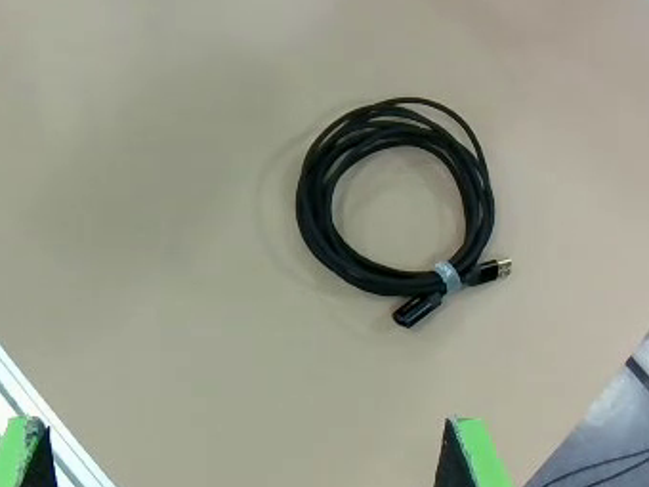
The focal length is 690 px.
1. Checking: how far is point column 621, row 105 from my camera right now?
Close to 528 millimetres.
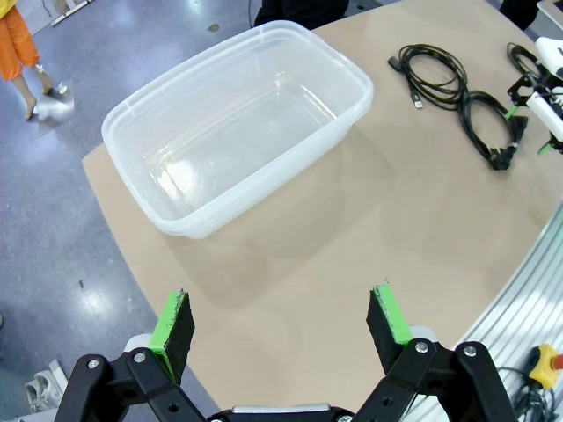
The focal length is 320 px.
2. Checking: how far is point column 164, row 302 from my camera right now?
Close to 404 millimetres.
